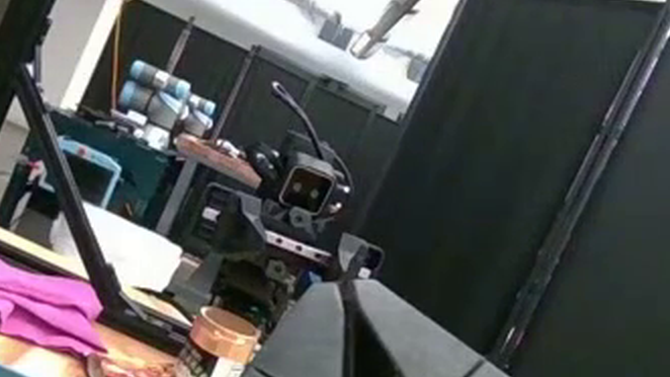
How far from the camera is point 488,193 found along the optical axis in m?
1.513

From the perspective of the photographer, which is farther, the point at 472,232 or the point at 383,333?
the point at 472,232

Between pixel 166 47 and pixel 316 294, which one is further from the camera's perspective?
pixel 166 47

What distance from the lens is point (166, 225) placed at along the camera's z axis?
279.7cm

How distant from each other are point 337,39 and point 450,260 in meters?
3.278

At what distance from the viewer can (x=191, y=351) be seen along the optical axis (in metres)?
0.561

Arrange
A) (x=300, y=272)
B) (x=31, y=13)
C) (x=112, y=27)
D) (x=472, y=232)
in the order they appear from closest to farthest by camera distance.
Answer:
1. (x=300, y=272)
2. (x=31, y=13)
3. (x=472, y=232)
4. (x=112, y=27)

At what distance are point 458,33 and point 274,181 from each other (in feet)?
3.785

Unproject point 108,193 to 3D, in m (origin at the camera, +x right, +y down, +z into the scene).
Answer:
(-0.942, 0.021, 2.643)

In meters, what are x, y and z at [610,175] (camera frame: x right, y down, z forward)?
(0.537, -0.025, 1.346)

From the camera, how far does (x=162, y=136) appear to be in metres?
2.783

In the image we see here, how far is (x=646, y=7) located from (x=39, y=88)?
116.9 cm

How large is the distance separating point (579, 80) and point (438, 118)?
36.1cm

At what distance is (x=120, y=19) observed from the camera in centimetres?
420.7

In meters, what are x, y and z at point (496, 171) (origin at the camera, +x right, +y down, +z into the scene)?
(0.357, -0.038, 1.513)

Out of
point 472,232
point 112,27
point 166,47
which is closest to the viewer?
point 472,232

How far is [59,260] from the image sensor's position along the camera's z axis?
2.733ft

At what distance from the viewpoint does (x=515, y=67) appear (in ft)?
5.054

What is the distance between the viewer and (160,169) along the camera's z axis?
8.938ft

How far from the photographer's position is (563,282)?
1.374m

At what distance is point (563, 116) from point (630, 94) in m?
0.142

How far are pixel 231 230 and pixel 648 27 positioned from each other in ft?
3.624
